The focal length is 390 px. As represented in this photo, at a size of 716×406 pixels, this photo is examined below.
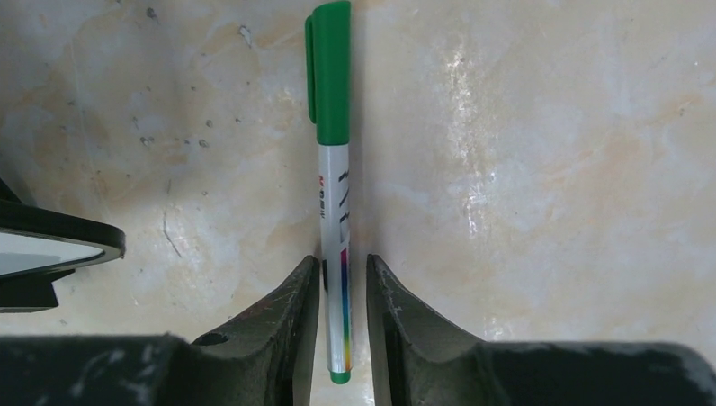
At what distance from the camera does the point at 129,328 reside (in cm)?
16.4

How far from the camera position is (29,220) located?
0.081 meters

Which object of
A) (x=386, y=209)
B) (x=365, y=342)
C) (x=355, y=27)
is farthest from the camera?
(x=365, y=342)

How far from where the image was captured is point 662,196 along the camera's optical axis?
0.140 meters

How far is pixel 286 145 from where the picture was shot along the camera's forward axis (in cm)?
13.6

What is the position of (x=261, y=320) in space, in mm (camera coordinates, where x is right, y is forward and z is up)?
(-21, 82, -25)

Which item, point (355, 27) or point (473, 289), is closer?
point (355, 27)

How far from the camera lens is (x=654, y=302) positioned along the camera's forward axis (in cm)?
15.5

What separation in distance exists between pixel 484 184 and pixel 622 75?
2.18 inches

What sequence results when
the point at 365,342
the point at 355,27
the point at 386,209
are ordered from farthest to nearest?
the point at 365,342, the point at 386,209, the point at 355,27

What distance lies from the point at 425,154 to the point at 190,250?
9.7cm

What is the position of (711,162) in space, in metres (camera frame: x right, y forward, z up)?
(0.123, 0.136, 0.014)

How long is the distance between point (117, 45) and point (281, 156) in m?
0.064

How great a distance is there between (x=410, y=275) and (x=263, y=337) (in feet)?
0.293

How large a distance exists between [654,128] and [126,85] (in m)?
0.180

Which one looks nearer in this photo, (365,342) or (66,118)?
(66,118)

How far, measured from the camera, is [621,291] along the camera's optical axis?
0.503 ft

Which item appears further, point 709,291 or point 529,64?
point 709,291

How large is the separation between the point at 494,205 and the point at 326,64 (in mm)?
77

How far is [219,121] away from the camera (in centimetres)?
13.4

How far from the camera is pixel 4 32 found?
0.125m

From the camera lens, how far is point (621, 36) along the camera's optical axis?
0.123 meters

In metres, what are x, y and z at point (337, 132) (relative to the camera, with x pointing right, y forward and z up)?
(-0.007, 0.126, 0.023)
